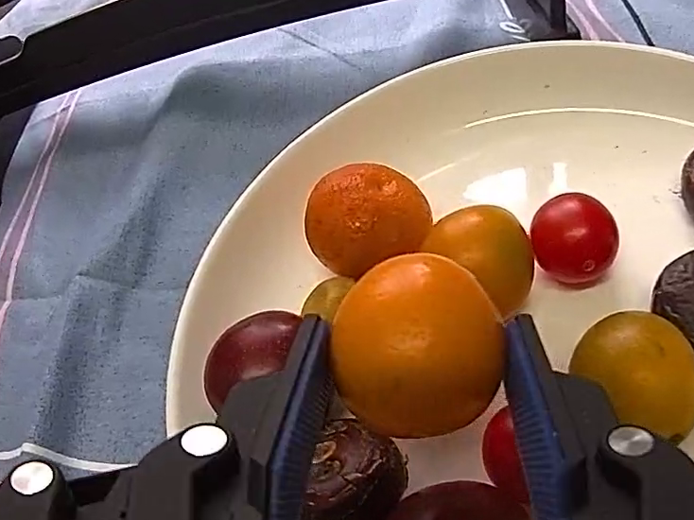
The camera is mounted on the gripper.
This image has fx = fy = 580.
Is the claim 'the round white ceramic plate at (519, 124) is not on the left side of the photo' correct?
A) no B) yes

B

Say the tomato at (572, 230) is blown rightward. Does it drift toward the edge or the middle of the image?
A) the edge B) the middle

A

